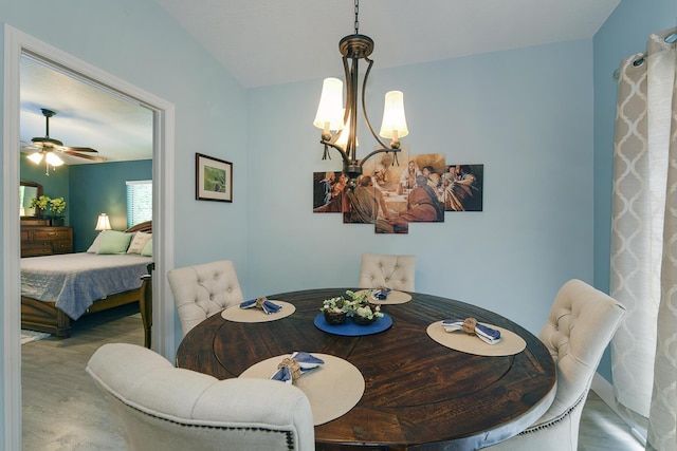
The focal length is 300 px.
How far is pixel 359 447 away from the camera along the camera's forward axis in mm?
646

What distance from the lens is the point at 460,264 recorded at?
2.55m

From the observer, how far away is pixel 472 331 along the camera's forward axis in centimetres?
124

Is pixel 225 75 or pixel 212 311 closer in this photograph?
pixel 212 311

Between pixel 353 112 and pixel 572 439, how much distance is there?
1.59 meters

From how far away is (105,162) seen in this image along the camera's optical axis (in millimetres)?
5883

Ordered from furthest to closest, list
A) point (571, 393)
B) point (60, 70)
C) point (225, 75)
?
point (225, 75) → point (60, 70) → point (571, 393)

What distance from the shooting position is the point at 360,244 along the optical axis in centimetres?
279

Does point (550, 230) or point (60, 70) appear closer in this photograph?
point (60, 70)

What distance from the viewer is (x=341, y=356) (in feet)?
3.50

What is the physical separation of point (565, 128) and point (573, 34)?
0.68 m

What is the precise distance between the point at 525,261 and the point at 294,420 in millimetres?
2526

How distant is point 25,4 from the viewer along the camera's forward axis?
1.44m

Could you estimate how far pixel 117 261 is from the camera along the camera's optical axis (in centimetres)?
413

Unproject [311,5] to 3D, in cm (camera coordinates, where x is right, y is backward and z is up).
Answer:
(-18, -203, 150)

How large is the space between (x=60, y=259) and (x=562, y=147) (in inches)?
237

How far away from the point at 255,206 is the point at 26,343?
105 inches

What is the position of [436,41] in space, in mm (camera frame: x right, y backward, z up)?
(773, -2352, 1453)

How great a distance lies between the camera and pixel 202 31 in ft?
7.68

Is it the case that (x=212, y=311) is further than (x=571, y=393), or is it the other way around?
(x=212, y=311)

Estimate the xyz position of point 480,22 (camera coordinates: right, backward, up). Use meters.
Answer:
(1.03, -2.15, 1.47)

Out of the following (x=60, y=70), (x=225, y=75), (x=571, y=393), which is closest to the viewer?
(x=571, y=393)

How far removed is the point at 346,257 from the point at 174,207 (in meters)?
1.51
